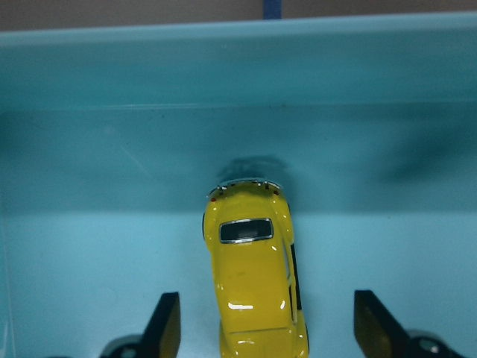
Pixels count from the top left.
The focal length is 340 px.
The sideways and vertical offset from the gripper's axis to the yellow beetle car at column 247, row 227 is 0.8 centimetres to the left and 3.5 centimetres up.
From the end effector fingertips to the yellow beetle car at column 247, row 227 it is 3.7 centimetres.
